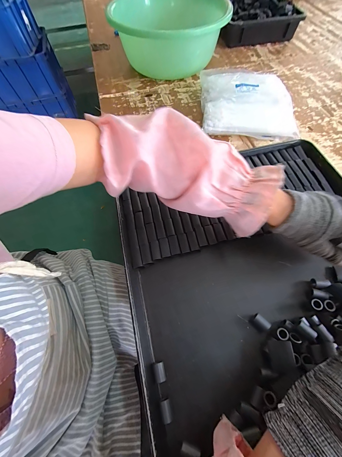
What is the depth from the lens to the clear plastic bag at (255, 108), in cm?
46.4
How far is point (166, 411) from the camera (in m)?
0.214
